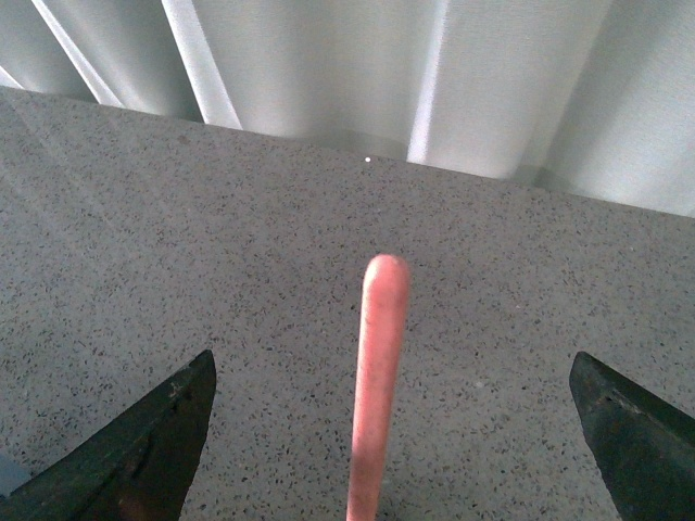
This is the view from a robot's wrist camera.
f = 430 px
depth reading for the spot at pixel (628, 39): 26.6 cm
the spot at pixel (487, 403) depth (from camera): 25.9 cm
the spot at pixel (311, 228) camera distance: 33.7 cm
